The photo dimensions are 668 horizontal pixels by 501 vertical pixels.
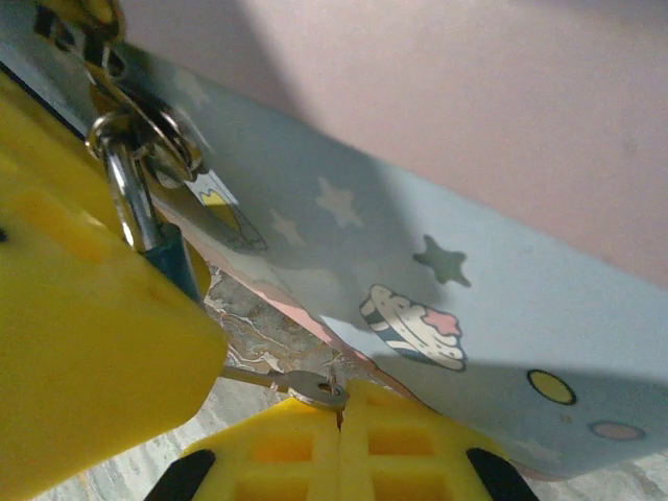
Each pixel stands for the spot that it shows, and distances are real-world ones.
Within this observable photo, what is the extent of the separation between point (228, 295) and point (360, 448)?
4.08 inches

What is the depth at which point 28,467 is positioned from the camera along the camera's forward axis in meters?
0.043

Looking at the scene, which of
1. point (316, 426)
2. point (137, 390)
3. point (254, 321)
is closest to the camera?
point (137, 390)

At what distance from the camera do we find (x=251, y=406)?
0.144 meters

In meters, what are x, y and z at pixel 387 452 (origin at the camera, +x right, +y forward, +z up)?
(0.009, 0.073, -0.036)

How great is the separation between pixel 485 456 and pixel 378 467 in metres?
0.016

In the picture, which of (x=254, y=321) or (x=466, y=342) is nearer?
(x=466, y=342)

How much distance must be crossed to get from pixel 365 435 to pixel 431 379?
0.015 m

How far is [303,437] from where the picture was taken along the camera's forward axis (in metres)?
0.071

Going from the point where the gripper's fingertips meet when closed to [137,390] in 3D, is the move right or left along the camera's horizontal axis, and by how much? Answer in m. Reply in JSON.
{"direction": "left", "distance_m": 0.026}

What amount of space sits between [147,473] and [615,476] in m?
0.152

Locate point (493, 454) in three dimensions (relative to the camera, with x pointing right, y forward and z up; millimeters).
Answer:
(24, 62, -31)

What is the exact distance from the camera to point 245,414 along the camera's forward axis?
0.144 meters

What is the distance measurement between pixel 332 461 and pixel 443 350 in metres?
0.024

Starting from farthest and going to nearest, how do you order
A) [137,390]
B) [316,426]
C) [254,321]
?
[254,321] → [316,426] → [137,390]

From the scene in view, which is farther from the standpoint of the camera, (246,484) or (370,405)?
(370,405)

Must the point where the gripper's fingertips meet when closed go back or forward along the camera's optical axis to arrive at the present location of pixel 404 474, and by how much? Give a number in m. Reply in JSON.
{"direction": "back", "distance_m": 0.035}

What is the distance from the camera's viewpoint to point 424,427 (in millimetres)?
71

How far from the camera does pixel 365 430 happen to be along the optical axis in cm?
7.0

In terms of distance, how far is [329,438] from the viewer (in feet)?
0.222

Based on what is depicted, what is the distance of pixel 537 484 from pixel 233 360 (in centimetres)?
10.5

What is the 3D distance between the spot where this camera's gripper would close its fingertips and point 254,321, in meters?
0.066

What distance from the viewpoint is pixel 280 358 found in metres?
0.146

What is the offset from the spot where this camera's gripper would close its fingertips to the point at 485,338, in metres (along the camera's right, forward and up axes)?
(0.019, -0.038, 0.024)

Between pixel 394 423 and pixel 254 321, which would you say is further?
pixel 254 321

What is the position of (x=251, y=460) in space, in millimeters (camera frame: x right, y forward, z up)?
(-13, 64, -33)

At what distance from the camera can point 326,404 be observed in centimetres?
7.7
